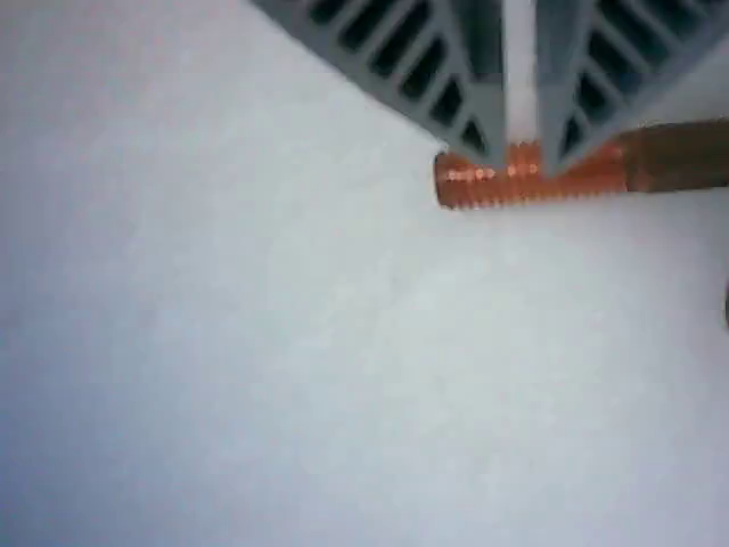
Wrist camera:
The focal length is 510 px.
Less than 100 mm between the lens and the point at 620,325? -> no
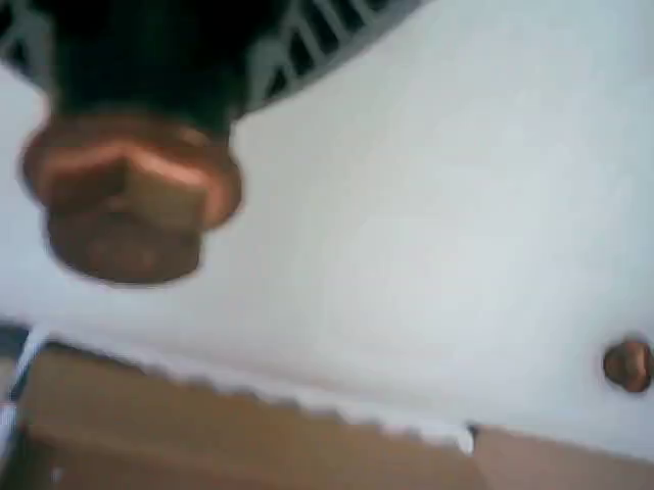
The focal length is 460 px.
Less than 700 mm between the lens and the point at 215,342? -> yes
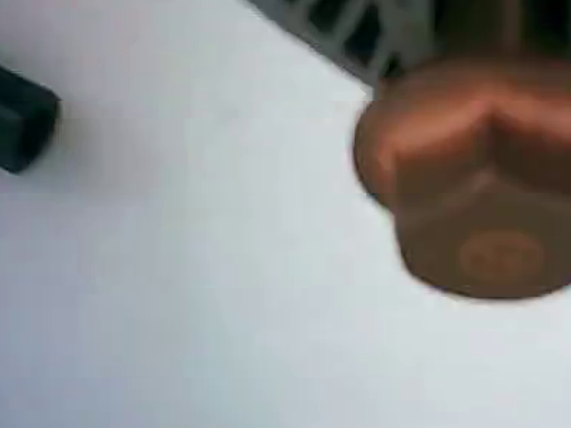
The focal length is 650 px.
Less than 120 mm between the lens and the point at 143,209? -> no
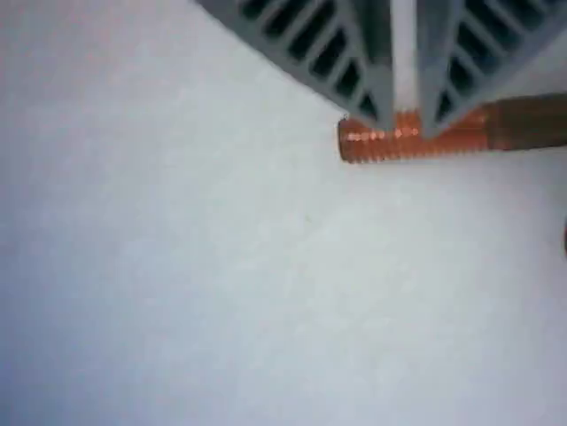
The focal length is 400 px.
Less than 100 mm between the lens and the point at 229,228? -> no
